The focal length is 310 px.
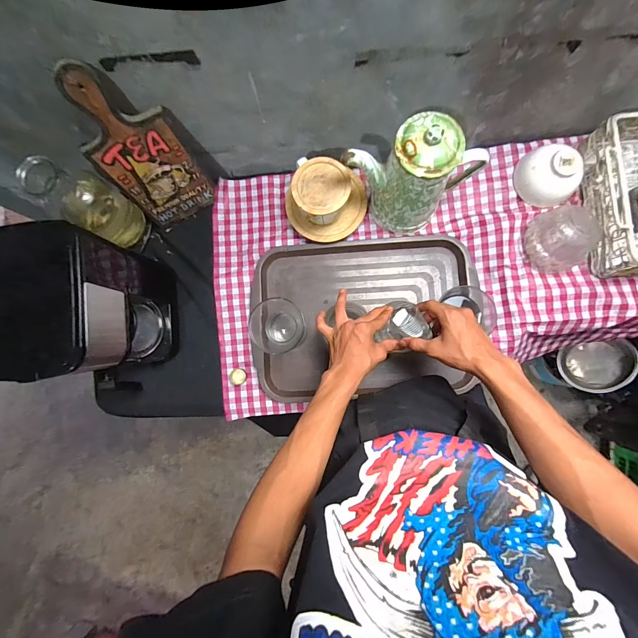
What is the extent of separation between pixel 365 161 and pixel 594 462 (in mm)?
453

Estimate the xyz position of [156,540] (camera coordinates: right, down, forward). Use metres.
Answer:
(-0.629, 0.857, 1.215)

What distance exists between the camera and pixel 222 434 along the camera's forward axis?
4.176ft

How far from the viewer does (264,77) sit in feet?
1.420

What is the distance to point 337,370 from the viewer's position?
0.447 metres

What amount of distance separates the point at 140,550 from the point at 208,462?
1.310ft

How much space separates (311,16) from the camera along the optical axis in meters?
0.358

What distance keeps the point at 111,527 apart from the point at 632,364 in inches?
75.07

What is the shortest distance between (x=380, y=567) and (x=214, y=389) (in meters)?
0.497

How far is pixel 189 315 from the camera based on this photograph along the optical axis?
2.078ft

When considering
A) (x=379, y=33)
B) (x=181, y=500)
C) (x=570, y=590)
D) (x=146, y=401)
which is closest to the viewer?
(x=570, y=590)

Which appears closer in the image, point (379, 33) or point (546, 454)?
point (546, 454)

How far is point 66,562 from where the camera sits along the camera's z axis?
120.4 centimetres

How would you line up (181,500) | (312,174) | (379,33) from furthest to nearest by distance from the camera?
(181,500), (312,174), (379,33)

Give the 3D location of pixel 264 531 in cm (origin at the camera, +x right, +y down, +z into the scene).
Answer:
(-5.5, 21.4, 31.6)

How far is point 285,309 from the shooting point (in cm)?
62.0

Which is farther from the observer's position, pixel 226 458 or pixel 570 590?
pixel 226 458

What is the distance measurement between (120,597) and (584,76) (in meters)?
1.922

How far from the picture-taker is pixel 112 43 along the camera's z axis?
375mm

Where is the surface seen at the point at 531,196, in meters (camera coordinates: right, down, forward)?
(0.383, -0.222, 0.567)

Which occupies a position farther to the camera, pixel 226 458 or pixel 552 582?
pixel 226 458

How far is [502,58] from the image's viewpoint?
422mm

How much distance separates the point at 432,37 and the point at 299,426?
51.6cm
